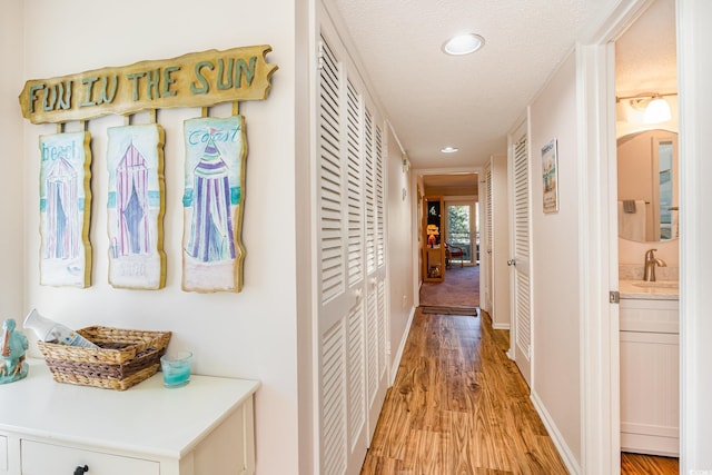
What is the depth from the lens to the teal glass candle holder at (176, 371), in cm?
105.3
